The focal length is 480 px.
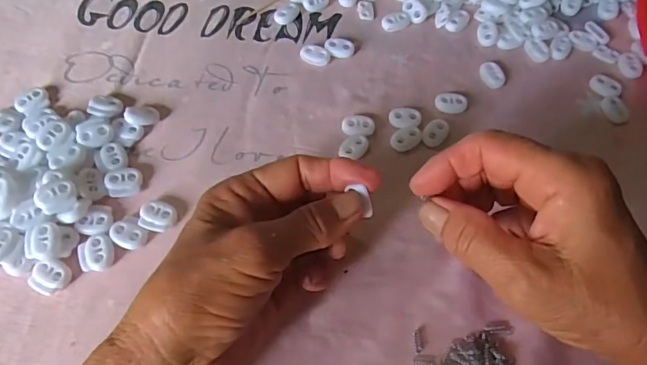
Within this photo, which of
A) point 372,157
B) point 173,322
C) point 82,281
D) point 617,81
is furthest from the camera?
point 617,81

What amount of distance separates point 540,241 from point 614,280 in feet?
0.103

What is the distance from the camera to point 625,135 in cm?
33.6

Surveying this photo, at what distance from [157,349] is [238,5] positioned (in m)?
0.283

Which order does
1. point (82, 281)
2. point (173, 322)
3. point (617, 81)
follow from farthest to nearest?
point (617, 81) > point (82, 281) > point (173, 322)

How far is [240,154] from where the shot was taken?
31.8 cm

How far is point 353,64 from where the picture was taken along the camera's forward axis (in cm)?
35.6

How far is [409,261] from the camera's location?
0.934 feet

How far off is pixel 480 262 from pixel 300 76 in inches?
7.80

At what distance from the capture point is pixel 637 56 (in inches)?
13.98

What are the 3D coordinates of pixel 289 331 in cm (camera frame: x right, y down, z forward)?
(-1.9, 8.3, 26.4)

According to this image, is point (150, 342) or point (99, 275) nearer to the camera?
point (150, 342)

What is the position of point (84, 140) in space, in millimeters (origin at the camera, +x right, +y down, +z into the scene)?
(-154, -27, 305)

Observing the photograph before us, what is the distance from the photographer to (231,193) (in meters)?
0.231

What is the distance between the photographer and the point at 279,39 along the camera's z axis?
0.365 m

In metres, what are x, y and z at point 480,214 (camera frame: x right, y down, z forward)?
(0.073, 0.015, 0.220)

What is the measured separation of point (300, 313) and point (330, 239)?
0.065 m

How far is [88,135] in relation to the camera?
0.306 metres

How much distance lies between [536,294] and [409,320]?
8.7cm

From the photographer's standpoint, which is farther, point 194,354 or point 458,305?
point 458,305

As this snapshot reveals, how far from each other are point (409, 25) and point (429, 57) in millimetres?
33

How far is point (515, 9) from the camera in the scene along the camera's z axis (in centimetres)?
37.7

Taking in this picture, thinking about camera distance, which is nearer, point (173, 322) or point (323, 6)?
point (173, 322)
